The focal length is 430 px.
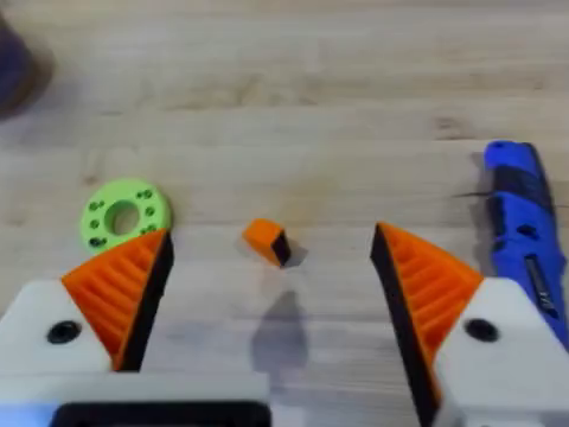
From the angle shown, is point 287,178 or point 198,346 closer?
point 198,346

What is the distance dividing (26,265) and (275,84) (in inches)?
12.83

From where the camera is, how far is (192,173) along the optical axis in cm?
45.4

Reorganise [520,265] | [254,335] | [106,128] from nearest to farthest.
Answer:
1. [520,265]
2. [254,335]
3. [106,128]

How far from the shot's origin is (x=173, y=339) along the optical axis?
40.2 cm

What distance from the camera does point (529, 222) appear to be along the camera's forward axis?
37.0cm

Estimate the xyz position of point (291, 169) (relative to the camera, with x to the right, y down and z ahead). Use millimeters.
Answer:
(6, -46, 445)

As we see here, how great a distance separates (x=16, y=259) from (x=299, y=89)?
35.0 centimetres

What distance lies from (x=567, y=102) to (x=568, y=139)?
0.04m

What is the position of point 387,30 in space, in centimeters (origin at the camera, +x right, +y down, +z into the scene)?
(11.5, -20.6, 48.9)

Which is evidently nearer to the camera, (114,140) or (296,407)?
(296,407)

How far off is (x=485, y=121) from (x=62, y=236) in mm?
449

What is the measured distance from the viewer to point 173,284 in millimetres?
418

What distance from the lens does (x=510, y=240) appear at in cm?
36.8

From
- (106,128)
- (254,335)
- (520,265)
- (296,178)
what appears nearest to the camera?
(520,265)

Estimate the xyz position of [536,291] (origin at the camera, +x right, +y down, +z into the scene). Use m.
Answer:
(0.196, 0.061, 0.347)

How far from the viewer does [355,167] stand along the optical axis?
439 millimetres

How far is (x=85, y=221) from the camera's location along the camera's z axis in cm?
42.6

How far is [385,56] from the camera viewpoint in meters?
0.48

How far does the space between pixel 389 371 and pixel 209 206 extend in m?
0.23

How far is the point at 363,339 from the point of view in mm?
388

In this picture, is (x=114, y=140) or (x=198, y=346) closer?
(x=198, y=346)

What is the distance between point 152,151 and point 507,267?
0.36 m
